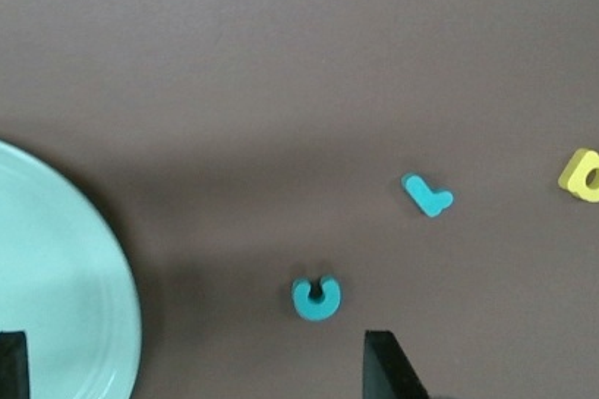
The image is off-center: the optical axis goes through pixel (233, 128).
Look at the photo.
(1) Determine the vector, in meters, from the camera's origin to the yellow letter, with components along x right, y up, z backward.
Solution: (0.193, -0.026, -0.304)
